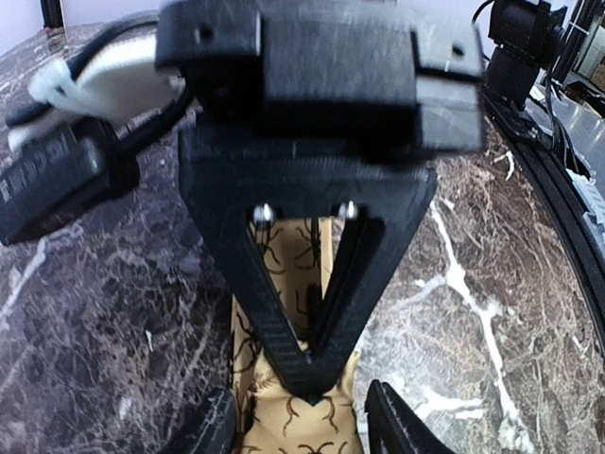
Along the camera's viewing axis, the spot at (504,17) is 24.6 cm out.
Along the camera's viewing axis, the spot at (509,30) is 25.1 cm out.
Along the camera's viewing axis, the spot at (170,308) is 12.6 cm out.
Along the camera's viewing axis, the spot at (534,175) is 23.8 cm out.
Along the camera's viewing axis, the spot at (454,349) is 12.8 cm out.
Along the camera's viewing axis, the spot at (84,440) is 8.4 cm out.
